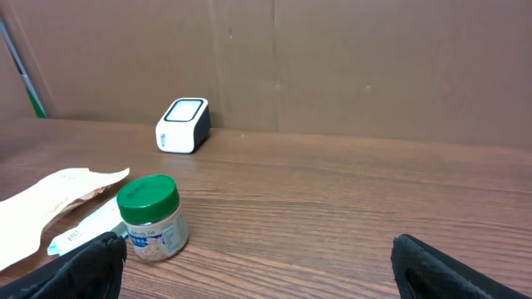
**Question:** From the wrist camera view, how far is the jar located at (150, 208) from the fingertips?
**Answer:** 0.229 m

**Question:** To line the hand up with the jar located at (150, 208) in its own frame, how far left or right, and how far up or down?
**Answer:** left: 0.122 m and down: 0.106 m

